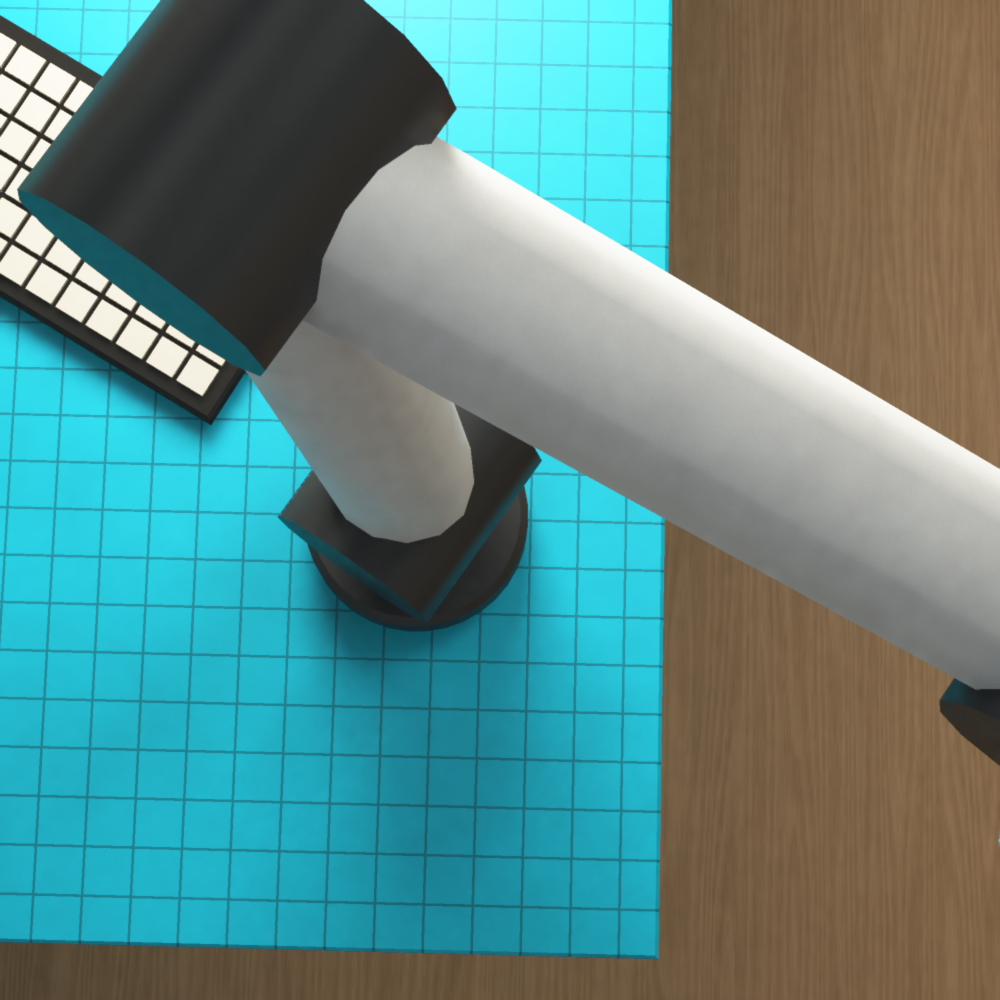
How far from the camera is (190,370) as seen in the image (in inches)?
48.46

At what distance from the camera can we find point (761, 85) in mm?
2188

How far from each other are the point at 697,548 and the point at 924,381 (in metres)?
0.260

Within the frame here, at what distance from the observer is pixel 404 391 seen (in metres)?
0.867

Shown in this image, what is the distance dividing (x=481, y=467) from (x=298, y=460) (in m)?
0.178

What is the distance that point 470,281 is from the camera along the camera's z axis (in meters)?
0.673

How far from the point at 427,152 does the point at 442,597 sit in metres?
0.462

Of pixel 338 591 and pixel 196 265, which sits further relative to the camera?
pixel 338 591

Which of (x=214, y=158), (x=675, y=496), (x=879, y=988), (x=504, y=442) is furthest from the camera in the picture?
(x=879, y=988)

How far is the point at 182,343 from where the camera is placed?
1.236m

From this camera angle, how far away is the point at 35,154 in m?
1.250

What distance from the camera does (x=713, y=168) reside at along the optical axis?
217.5 cm

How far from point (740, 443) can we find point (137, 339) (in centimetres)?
59.4

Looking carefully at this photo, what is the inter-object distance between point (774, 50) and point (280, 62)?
161.3cm

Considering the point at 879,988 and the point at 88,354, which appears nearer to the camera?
the point at 88,354

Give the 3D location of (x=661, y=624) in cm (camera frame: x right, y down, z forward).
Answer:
(8.5, 6.5, 122.7)

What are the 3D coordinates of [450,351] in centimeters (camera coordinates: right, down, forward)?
(-1.4, -4.3, 68.3)

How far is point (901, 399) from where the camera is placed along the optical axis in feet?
7.022

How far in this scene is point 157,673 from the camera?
4.010 ft

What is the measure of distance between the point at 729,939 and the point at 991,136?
30.64 inches

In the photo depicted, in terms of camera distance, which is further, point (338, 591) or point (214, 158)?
point (338, 591)

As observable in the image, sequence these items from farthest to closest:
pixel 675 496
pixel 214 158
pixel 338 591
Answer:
pixel 338 591
pixel 675 496
pixel 214 158

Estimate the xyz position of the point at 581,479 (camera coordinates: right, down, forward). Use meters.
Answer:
(0.043, -0.011, 1.239)
